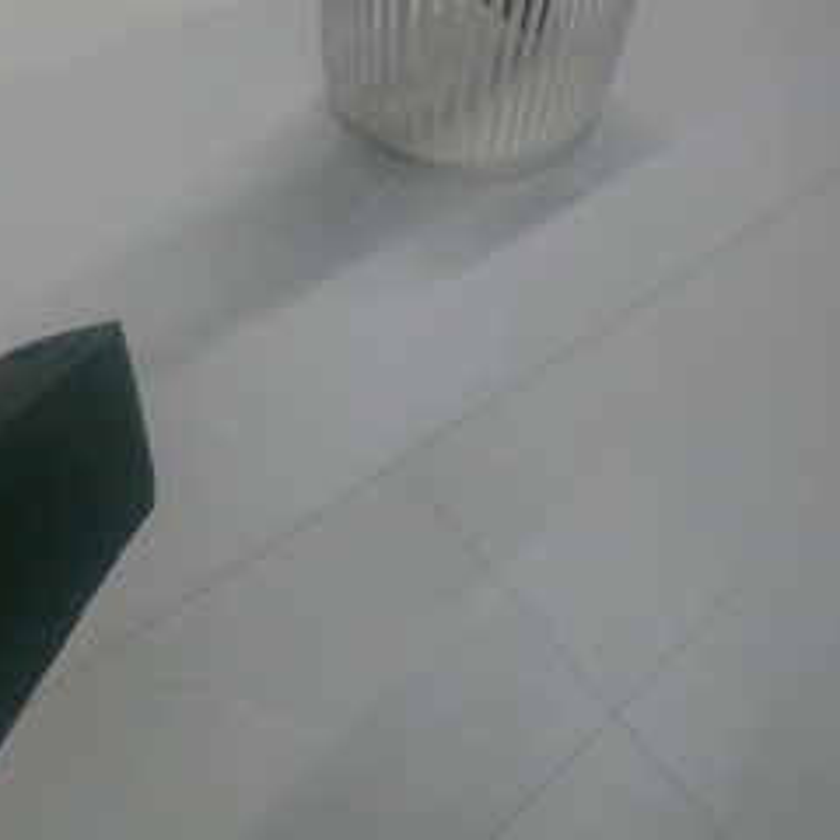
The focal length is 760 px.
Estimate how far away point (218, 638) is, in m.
0.192
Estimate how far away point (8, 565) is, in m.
0.066
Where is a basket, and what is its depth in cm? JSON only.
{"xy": [477, 71], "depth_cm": 26.2}
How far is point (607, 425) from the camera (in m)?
0.248
